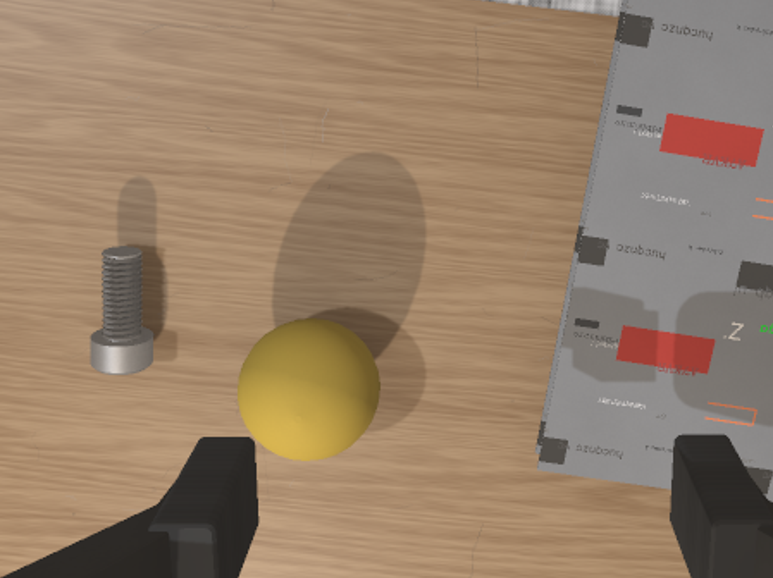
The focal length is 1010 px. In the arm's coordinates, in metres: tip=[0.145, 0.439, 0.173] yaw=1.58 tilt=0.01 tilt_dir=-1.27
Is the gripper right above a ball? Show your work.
Ball: pixel (309, 389)
Going straight down, the gripper lands at: (470, 248)
Error right in the picture ≈ -0.045 m
Error up in the picture ≈ -0.030 m
Picture right, in the arm's axes = (cos(yaw), sin(yaw)) = (cos(1.58), sin(1.58)) = (-0.009, 1.000)
Picture up, in the arm's axes = (-sin(yaw), cos(yaw)) = (-1.000, -0.009)
Move = error right × picture right + error up × picture up = -0.045 × (-0.009, 1.000) + (-0.030) × (-1.000, -0.009) = (0.030, -0.045) m
New position = tip + move = (0.145, 0.439) + (0.030, -0.045) = (0.175, 0.394) m
Length of the move = √(0.030² + (-0.045)²) = 0.054 m
Lined up (within 0.02 m)? 0.054 ≥ 0.02, so no
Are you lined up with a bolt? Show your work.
Bolt: pixel (121, 317)
Going straight down, the gripper lands at: (470, 248)
Error right in the picture ≈ -0.106 m
Error up in the picture ≈ -0.018 m
Picture right, in the arm's axes = (cos(yaw), sin(yaw)) = (cos(1.58), sin(1.58)) = (-0.009, 1.000)
Picture up, in the arm's axes = (-sin(yaw), cos(yaw)) = (-1.000, -0.009)
Move = error right × picture right + error up × picture up = -0.106 × (-0.009, 1.000) + (-0.018) × (-1.000, -0.009) = (0.019, -0.106) m
New position = tip + move = (0.145, 0.439) + (0.019, -0.106) = (0.164, 0.333) m
Length of the move = √(0.019² + (-0.106)²) = 0.108 m
Lined up (within 0.02 m)? 0.108 ≥ 0.02, so no
